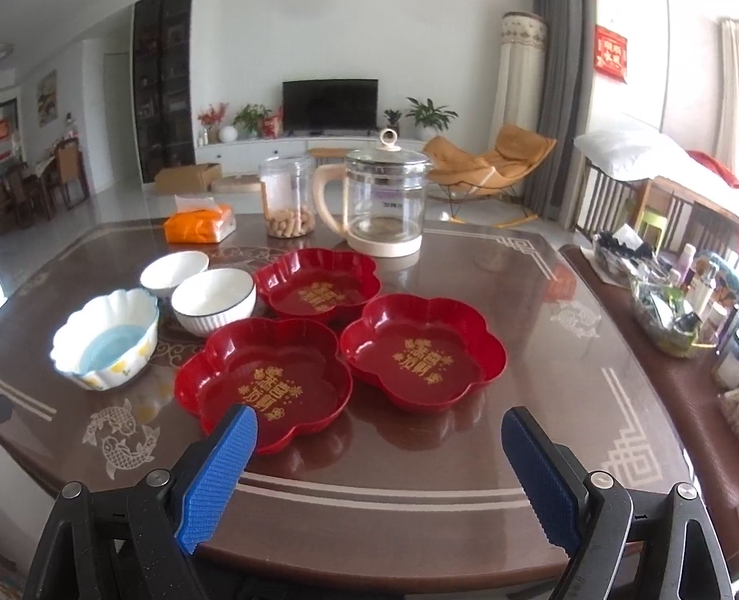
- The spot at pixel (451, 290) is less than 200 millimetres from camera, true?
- No.
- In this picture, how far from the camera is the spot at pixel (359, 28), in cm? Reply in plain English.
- The distance from the camera to the spot at pixel (359, 28) is 225.2 centimetres.
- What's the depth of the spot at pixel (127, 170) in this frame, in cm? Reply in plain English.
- From where the picture was taken, the spot at pixel (127, 170) is about 339.0 centimetres away.
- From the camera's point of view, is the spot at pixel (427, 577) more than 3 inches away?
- Yes.
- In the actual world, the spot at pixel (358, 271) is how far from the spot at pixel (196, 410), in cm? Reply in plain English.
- The spot at pixel (358, 271) and the spot at pixel (196, 410) sit about 31.1 centimetres from each other.
